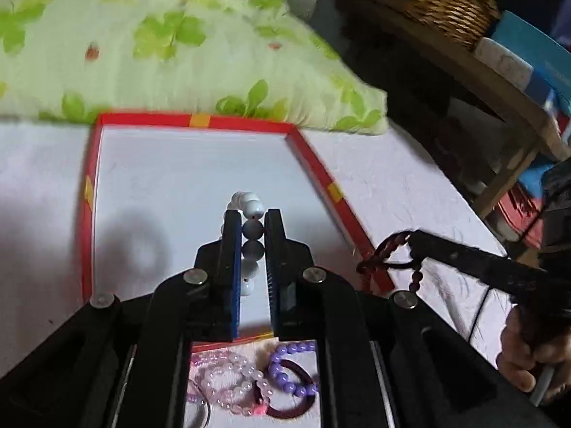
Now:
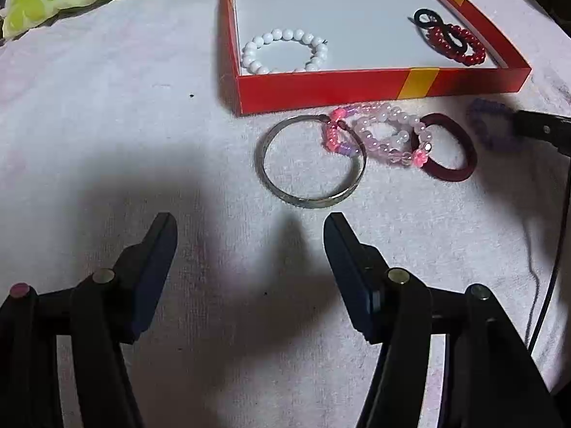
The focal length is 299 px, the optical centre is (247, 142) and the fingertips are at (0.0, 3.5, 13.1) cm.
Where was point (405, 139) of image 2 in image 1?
[249, 389]
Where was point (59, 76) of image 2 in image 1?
out of view
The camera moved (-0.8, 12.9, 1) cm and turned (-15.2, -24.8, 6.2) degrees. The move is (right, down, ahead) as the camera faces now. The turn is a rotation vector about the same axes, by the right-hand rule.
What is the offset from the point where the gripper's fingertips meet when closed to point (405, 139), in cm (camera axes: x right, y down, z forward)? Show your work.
Match in image 1: (249, 389)
Lens distortion: too large to triangulate
Depth by eye ≈ 17.4 cm
Right of the camera ≈ 10.2 cm
Down from the camera ≈ -0.2 cm
From the fingertips = (right, down, depth) − fingertips = (10.2, -0.2, 17.4) − (0.0, 3.5, 13.1) = (10.2, -3.7, 4.3) cm
Would the fingertips close on that exact spot? no
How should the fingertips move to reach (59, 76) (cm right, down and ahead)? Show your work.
Match in image 1: out of view, so can't triangulate
Depth by eye ≈ 26.1 cm
Right of the camera ≈ -19.7 cm
Down from the camera ≈ -6.9 cm
From the fingertips = (right, down, depth) − fingertips = (-19.7, -6.9, 26.1) − (0.0, 3.5, 13.1) = (-19.7, -10.4, 13.0) cm
Would the fingertips close on that exact spot? no
